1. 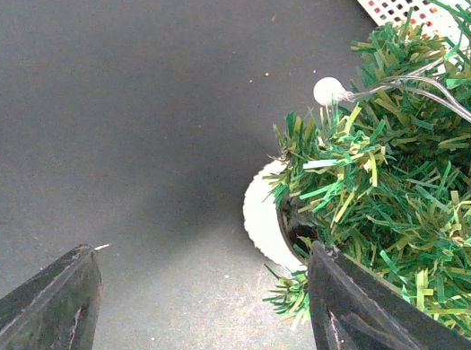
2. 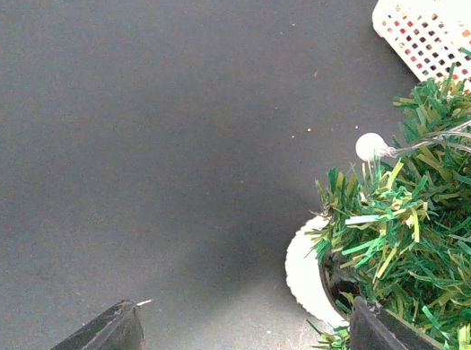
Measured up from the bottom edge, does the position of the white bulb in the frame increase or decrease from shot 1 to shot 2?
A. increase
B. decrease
B
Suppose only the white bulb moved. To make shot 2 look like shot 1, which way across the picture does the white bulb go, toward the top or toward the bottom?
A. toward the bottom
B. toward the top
B
